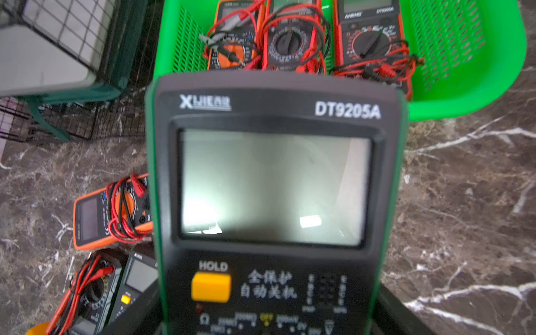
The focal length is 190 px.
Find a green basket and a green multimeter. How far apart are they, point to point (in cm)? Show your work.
Green basket: at (468, 37), depth ≈ 19.7 cm
Green multimeter: at (276, 151), depth ≈ 6.2 cm
Gap in the image plane ≈ 24.2 cm
Depth gap = 19.7 - 6.2 = 13.5 cm
Straight-line distance = √(gap in the image plane² + depth gap²) = √(24.2² + 13.5²) = 27.7 cm
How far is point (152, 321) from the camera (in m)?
0.069
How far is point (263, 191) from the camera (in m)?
0.064
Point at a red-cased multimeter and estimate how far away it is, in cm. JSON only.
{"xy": [369, 30], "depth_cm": 25.2}
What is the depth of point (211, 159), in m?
0.062
